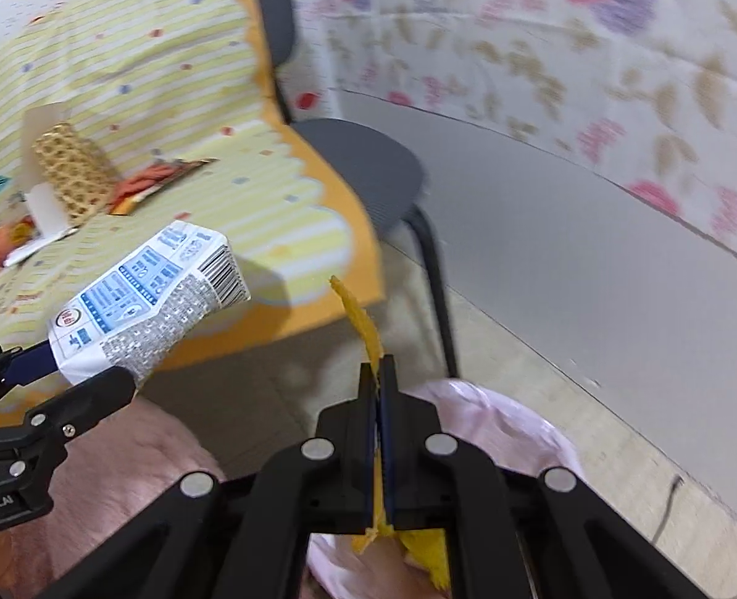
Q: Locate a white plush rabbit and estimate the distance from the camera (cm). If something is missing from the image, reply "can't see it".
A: can't see it
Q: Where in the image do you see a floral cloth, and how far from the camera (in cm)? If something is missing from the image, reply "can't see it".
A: 587,20, 29cm
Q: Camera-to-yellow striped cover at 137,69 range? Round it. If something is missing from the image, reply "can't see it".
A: 41cm
